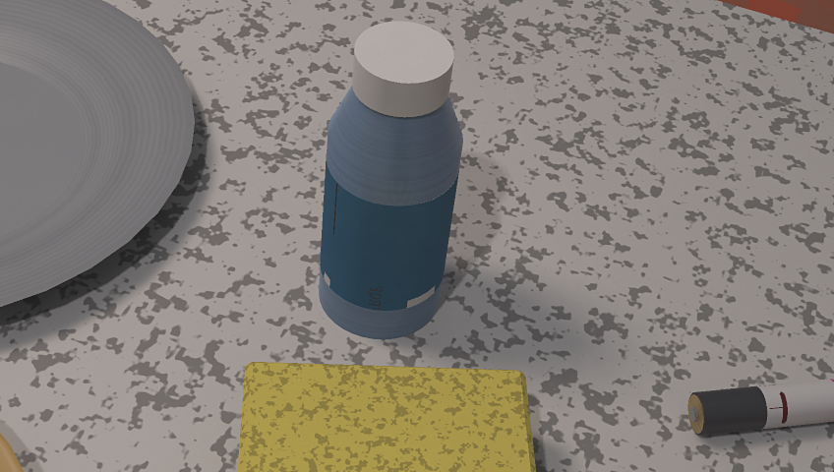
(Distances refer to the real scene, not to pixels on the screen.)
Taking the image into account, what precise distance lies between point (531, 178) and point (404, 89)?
14.4 centimetres

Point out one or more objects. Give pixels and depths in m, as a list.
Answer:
- battery (761, 407): 0.455 m

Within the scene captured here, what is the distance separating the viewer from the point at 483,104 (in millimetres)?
571

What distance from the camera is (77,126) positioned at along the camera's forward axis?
53.4cm

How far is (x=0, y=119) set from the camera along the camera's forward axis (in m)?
0.53

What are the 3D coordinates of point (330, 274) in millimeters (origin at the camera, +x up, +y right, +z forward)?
(-13, -29, 467)

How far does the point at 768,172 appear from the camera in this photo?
557mm

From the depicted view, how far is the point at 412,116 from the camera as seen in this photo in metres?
0.41

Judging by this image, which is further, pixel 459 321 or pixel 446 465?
pixel 459 321

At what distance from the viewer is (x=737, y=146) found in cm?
56.7

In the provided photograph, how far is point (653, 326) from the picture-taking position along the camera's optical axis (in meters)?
0.49

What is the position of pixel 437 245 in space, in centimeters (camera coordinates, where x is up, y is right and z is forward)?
(-0.3, 0.7, 45.5)

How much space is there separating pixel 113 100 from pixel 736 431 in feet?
0.86

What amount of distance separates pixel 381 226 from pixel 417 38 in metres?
0.06

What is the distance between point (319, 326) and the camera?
47.9cm

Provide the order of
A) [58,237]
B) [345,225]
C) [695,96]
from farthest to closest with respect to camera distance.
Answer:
[695,96], [58,237], [345,225]

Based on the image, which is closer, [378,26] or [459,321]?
[378,26]

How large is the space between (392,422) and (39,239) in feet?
0.50
